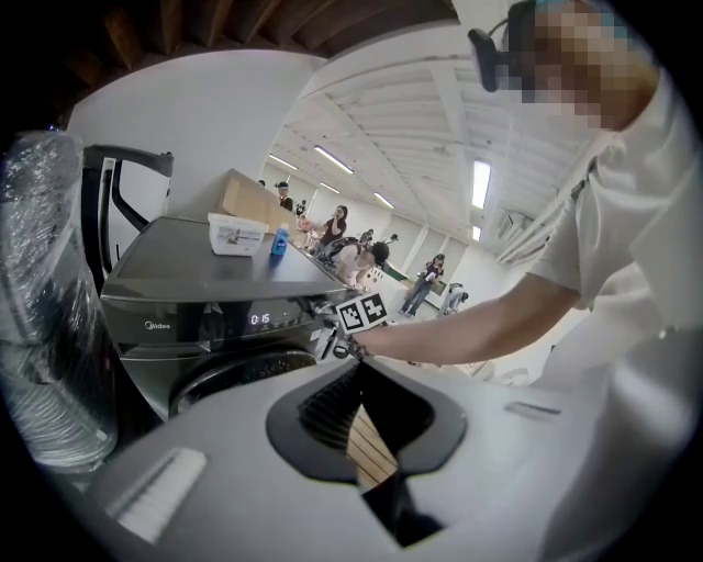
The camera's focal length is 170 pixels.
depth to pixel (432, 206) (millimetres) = 4101
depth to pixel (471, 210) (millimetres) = 2988
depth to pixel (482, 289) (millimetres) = 3626
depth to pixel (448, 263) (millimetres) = 4171
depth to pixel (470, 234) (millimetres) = 3821
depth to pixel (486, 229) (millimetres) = 3390
